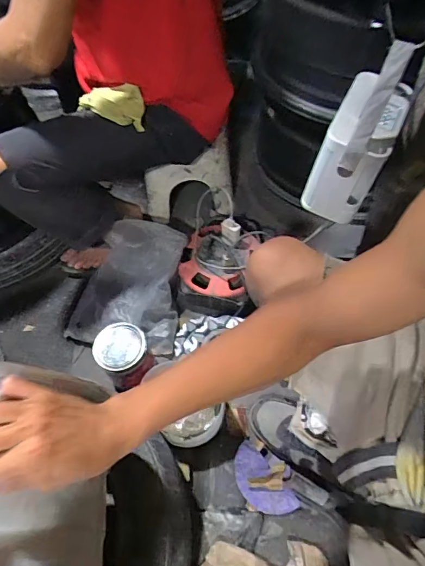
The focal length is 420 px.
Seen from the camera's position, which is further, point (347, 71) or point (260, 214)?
point (260, 214)

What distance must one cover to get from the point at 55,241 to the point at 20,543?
29.08 inches

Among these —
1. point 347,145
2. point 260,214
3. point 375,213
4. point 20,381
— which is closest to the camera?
point 20,381

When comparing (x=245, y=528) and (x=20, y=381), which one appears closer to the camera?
(x=20, y=381)

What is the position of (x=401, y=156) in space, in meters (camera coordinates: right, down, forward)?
(0.291, -0.195, 0.643)

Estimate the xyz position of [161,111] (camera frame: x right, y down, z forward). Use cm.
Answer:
(-9.8, -33.0, 80.5)

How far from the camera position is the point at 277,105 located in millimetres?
981

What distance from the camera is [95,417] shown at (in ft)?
1.340

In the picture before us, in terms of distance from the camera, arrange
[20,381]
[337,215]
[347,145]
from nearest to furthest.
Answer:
1. [20,381]
2. [347,145]
3. [337,215]

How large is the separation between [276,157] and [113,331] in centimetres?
60.6

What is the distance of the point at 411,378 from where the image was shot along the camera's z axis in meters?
0.518

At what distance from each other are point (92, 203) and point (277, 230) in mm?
521

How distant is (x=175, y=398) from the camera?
1.403ft

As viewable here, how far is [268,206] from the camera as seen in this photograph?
113.9 cm

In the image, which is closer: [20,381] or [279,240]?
[20,381]

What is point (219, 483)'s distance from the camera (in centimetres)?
76.7

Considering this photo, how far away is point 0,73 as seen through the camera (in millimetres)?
646

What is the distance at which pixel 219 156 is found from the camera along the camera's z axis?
100.1cm

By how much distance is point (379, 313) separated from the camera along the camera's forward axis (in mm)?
384

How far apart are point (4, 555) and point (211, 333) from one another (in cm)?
58.5

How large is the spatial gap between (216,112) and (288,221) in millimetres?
383

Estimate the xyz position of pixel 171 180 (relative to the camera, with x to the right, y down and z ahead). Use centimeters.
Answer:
(-10.0, -25.1, 101.9)

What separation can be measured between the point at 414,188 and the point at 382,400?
36.8cm
